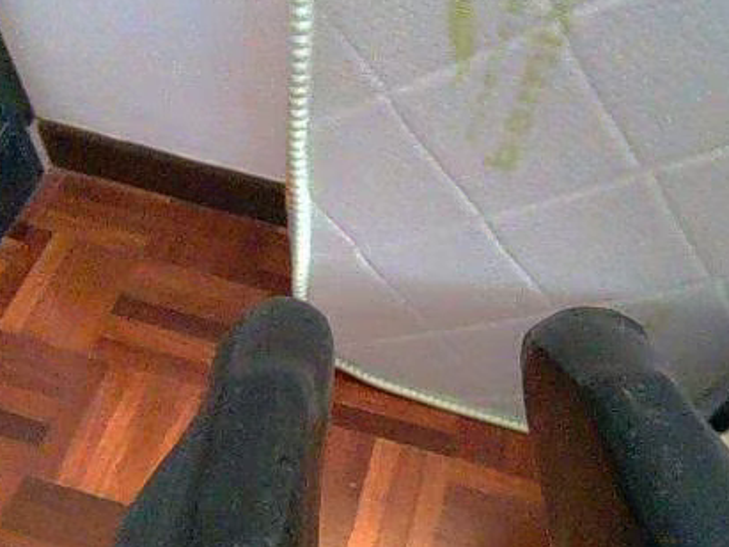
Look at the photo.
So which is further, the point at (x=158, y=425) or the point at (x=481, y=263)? The point at (x=158, y=425).
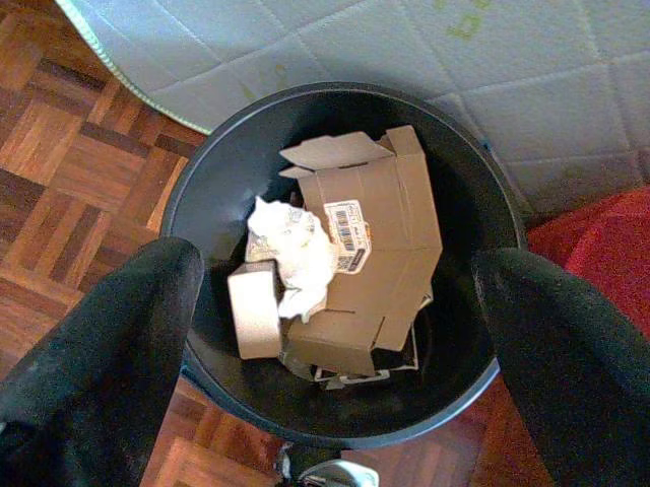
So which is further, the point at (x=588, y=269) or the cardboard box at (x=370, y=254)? The cardboard box at (x=370, y=254).
